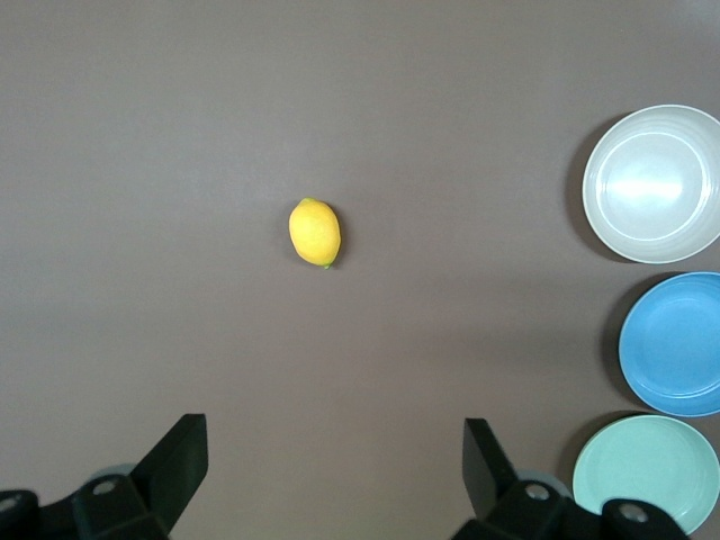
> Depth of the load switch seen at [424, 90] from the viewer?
I can't spot any load switch.
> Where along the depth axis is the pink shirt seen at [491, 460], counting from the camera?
I can't spot any pink shirt.
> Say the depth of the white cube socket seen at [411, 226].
I don't see any white cube socket in this image.
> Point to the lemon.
[314, 232]
